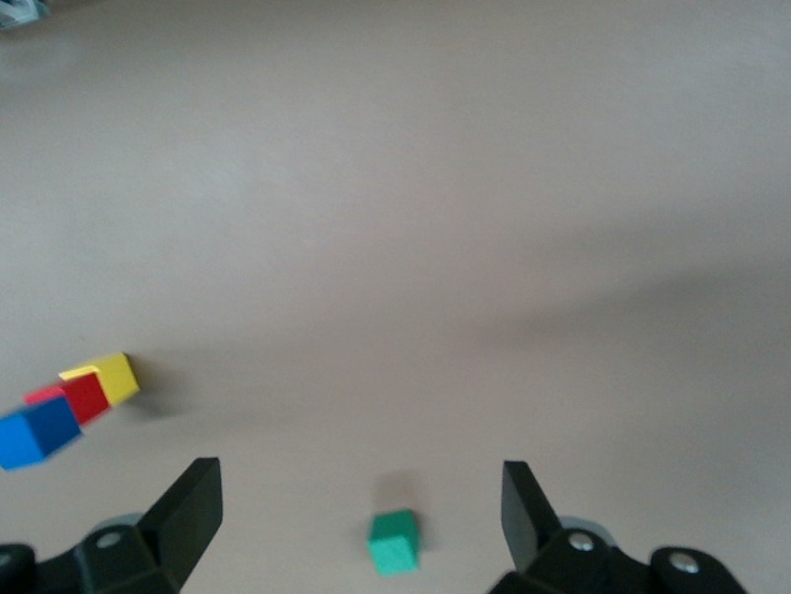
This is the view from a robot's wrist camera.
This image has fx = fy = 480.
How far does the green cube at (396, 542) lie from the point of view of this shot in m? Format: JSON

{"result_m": 0.551}

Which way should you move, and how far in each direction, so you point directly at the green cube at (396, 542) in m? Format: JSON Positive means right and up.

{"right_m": 0.011, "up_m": -0.266}

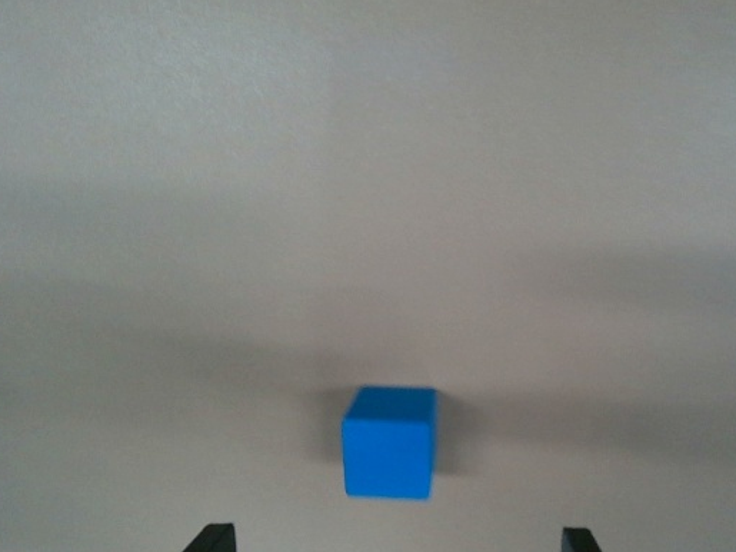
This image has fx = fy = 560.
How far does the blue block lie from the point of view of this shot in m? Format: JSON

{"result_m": 0.303}

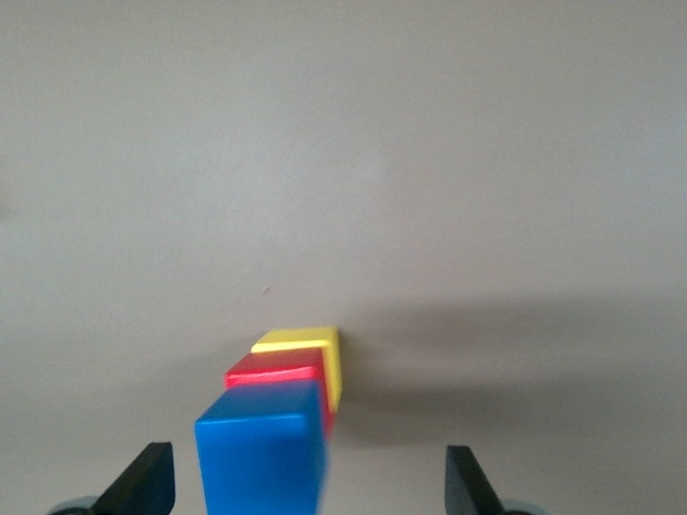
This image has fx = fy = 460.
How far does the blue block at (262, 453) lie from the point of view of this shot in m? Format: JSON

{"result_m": 0.187}

